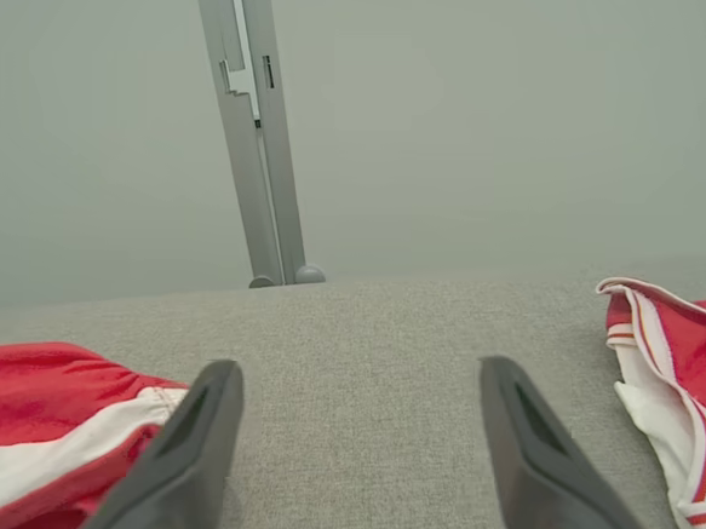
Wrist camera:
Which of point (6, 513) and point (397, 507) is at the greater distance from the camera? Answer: point (397, 507)
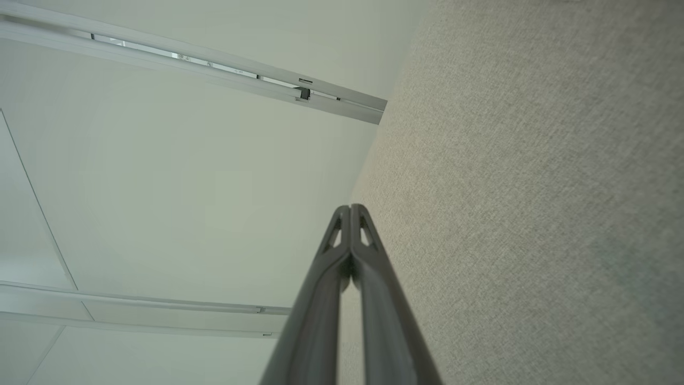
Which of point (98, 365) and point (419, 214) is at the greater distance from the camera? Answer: point (98, 365)
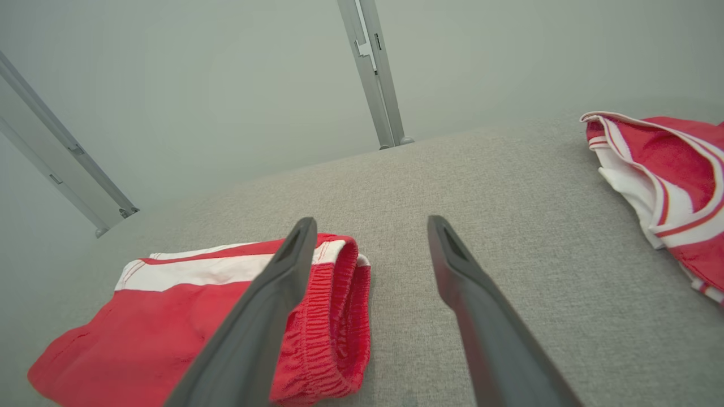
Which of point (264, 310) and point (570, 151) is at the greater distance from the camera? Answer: point (570, 151)
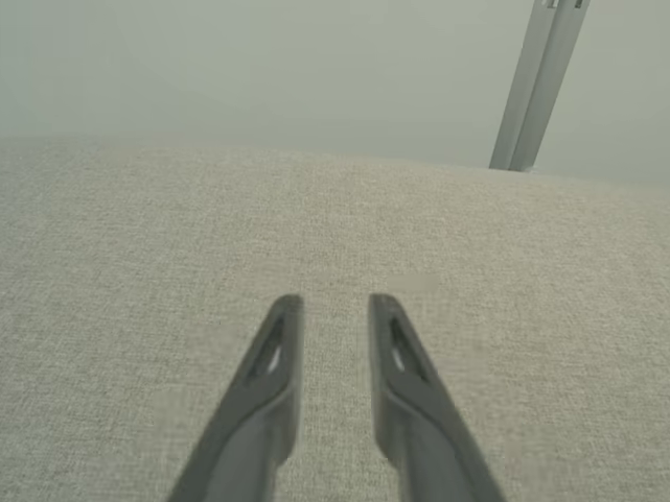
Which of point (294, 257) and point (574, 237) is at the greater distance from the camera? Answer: point (574, 237)
